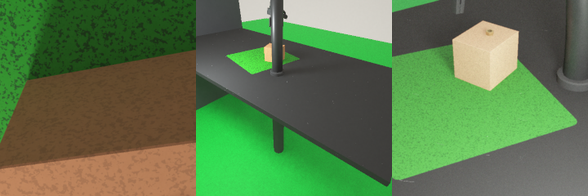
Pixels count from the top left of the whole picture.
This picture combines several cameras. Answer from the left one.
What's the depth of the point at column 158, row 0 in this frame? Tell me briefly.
Around 25.3 cm.
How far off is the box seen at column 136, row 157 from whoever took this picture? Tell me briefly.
It's roughly 18.2 cm from the lens.
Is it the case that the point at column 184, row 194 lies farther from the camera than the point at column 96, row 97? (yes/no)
No
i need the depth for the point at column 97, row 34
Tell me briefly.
It's 26.2 cm away.
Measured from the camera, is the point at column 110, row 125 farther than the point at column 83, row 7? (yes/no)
No
